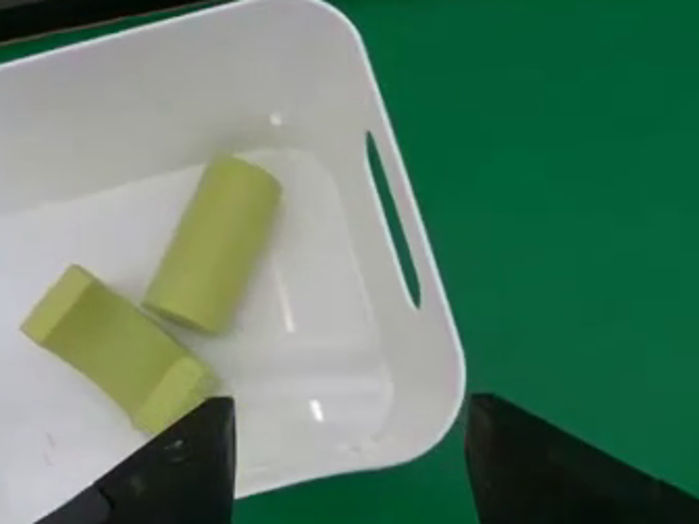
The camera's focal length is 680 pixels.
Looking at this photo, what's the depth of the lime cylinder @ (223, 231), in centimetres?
The lime cylinder @ (223, 231) sits about 24.5 centimetres away.

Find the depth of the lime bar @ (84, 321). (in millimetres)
The camera is 237 millimetres from the lime bar @ (84, 321).

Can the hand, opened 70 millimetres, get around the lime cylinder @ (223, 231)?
yes

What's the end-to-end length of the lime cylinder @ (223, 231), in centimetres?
Around 6.5 centimetres long.

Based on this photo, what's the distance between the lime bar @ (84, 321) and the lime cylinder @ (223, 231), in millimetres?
Close to 59 millimetres.

